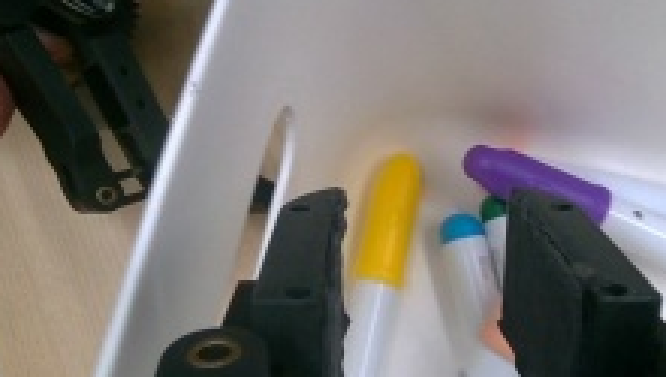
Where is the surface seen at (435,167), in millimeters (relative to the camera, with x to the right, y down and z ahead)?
(37, -7, 232)

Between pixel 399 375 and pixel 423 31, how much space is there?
10.8 centimetres

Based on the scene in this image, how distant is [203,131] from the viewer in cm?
10.1

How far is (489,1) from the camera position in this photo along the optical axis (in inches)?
6.51

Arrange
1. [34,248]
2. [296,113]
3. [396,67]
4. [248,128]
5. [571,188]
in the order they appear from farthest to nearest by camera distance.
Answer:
[34,248] → [571,188] → [396,67] → [296,113] → [248,128]

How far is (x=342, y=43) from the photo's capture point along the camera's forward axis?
0.160 meters

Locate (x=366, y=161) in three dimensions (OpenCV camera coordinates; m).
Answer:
(0.012, -0.009, 0.221)

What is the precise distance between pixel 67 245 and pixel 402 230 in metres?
0.122

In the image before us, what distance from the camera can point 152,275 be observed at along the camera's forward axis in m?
0.093

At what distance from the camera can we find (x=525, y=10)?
16.7 cm

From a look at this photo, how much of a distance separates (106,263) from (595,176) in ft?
0.577

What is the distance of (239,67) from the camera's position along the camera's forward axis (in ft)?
0.367

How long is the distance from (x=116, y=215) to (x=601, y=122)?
0.570 feet

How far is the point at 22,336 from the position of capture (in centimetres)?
23.3

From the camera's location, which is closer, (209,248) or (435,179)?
(209,248)

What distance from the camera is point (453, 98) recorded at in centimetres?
20.9

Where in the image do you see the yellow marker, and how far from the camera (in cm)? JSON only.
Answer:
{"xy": [390, 230], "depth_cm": 21.8}

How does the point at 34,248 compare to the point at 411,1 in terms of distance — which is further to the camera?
the point at 34,248
